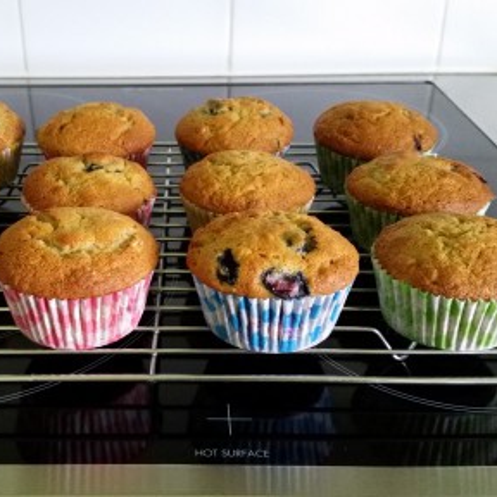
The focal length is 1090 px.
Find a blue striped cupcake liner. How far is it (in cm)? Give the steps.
Position in the image: (271, 320)
Opposite edges: (204, 316), (337, 321)
Span in the image = sqrt((337 - 204)**2 + (321 - 316)**2) = 133 px
Physical span ~ 5.8 cm
Depth = focal length * physical span / span in the image = 1090 * 5.8 / 133 = 47.5 cm
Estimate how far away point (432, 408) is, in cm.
44.1
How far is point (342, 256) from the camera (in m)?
0.482
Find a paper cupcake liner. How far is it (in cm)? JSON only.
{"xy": [449, 314], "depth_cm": 46.7}
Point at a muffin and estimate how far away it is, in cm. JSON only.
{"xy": [456, 280], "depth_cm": 46.4}
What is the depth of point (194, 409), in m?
0.442
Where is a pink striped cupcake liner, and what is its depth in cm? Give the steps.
Position in the image: (78, 316)
Opposite edges: (14, 320), (144, 311)
Span in the image = sqrt((144 - 14)**2 + (320 - 311)**2) = 130 px
Physical span ~ 5.7 cm
Depth = focal length * physical span / span in the image = 1090 * 5.7 / 130 = 47.8 cm
